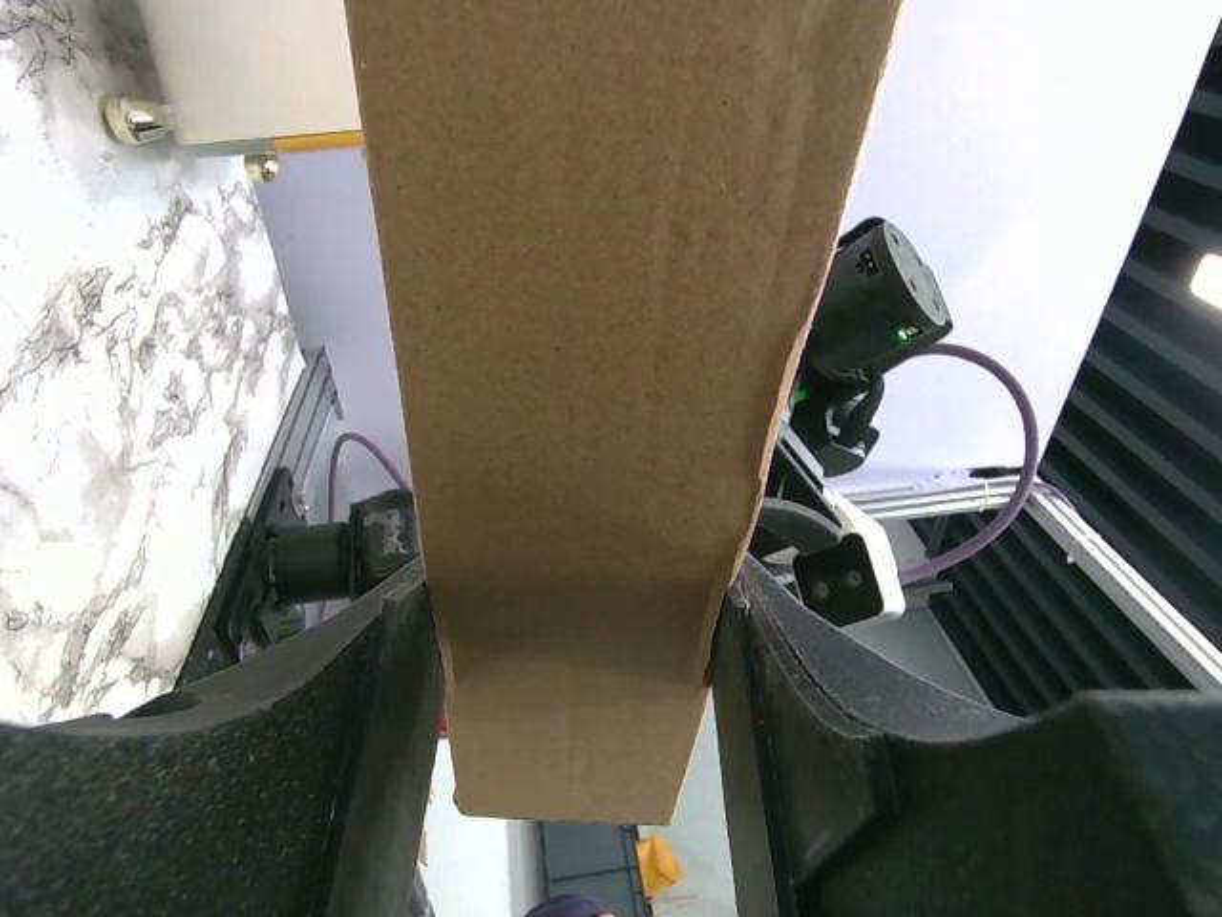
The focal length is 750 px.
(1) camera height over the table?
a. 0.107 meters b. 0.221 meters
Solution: b
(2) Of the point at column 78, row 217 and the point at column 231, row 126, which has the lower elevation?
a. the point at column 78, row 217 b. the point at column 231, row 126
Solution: a
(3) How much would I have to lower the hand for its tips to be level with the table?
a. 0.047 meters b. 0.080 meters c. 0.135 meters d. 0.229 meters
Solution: d
